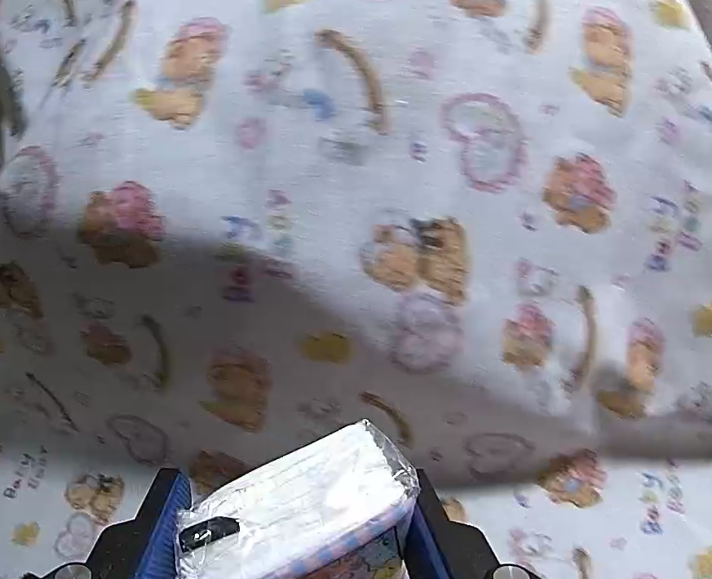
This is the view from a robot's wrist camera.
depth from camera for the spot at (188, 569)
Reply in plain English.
The distance between the camera and the spot at (188, 569) comes out to 3.5 inches.
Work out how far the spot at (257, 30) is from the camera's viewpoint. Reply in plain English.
In this image, the depth of the spot at (257, 30) is roughly 6.2 inches.
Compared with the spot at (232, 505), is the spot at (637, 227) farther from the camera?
yep
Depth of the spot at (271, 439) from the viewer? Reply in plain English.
The spot at (271, 439) appears at a camera distance of 8.1 inches.
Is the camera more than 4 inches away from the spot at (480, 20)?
yep
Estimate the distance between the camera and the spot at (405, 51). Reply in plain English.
In this image, the depth of the spot at (405, 51) is roughly 6.2 inches.
